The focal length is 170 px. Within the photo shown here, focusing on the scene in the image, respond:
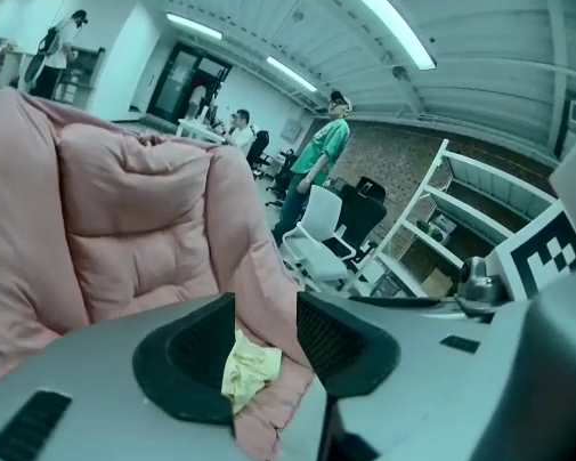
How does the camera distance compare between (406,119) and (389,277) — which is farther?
(406,119)

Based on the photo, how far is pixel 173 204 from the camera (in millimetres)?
342

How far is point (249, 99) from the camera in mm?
3855

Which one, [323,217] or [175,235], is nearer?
[175,235]

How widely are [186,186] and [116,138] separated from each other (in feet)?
0.61

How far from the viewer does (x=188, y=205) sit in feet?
1.27

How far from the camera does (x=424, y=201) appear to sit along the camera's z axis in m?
1.98

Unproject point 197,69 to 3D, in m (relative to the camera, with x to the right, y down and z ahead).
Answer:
(-2.289, -4.258, 2.995)

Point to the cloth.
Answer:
(248, 365)

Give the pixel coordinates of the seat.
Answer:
(116,226)

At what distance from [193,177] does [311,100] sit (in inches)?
201.04

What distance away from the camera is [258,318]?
463 mm

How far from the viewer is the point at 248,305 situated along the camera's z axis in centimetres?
47.1

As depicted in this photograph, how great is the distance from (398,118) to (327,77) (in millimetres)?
1713

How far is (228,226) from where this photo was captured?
0.47 m

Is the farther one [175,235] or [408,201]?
[408,201]

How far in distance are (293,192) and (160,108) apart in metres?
4.90

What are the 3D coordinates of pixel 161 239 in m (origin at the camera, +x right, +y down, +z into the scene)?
(-0.297, 0.027, 0.345)

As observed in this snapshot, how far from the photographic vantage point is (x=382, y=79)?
2029mm
